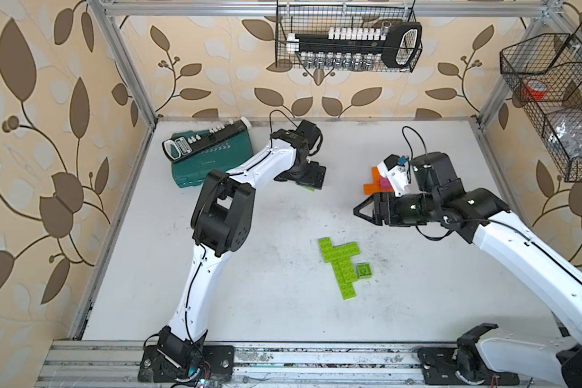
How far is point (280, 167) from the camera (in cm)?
71.6
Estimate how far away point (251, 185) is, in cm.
61.4
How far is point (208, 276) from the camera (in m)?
0.622
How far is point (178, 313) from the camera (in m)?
0.650
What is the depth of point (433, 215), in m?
0.591
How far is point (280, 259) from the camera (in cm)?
91.3
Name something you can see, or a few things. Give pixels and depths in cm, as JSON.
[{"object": "green lego brick", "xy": [347, 290], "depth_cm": 85.5}, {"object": "black bit holder on case", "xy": [175, 148], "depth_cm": 106.8}, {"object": "aluminium base rail", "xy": [93, 381], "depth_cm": 73.4}]
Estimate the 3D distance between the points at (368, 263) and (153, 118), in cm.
88.2
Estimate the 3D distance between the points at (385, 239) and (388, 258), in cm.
5.4
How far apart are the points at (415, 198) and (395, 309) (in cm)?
33.5
